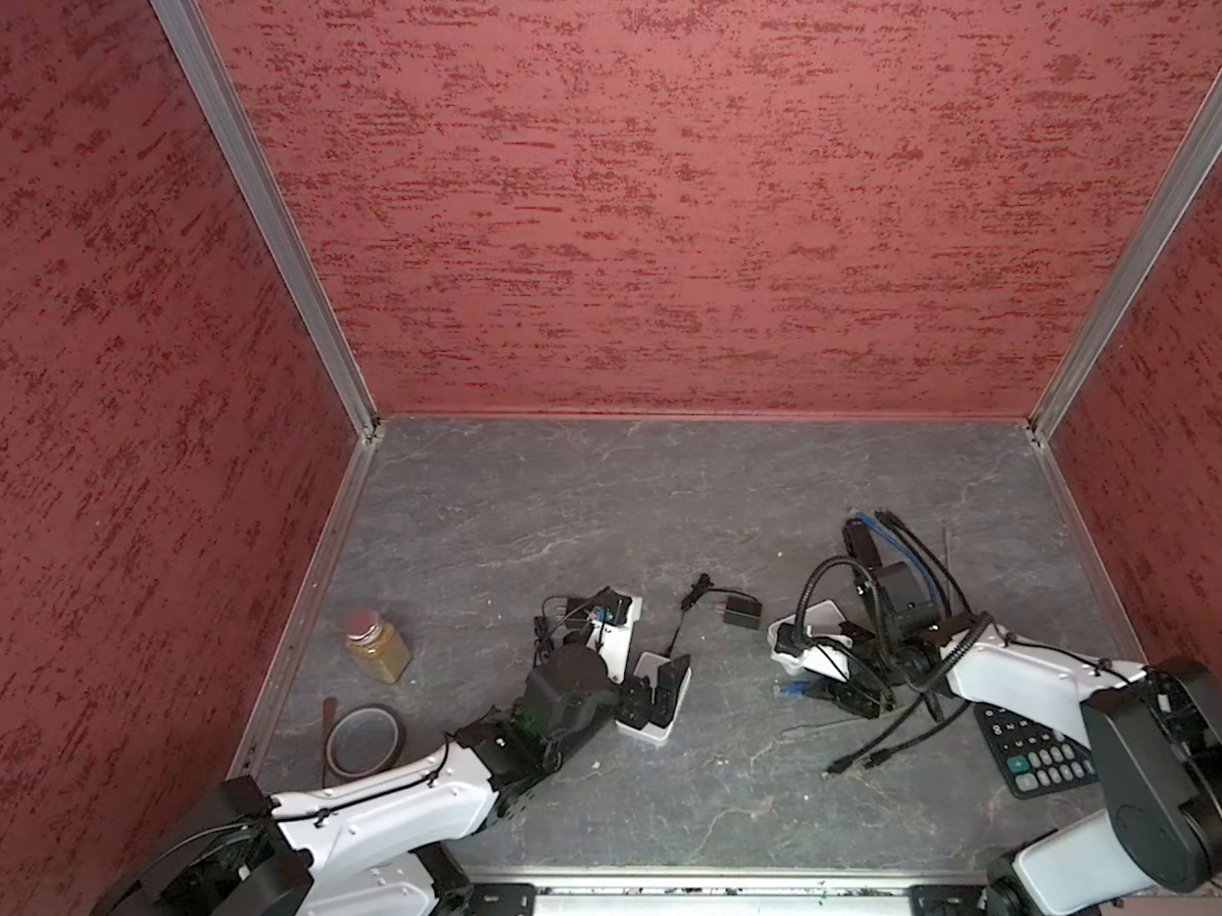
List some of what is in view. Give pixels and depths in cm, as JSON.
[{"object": "blue ethernet cable", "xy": [865, 518], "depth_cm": 109.8}]
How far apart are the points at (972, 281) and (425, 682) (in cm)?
96.6
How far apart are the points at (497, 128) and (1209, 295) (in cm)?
92.8
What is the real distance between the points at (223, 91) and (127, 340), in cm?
33.7
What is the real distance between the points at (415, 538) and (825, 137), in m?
0.800
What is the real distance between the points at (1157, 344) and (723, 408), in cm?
65.3
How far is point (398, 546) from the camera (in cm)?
106.8
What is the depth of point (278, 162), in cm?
92.7
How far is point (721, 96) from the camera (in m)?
0.852
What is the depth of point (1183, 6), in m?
0.796
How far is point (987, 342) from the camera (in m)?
1.158
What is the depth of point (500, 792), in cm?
59.9
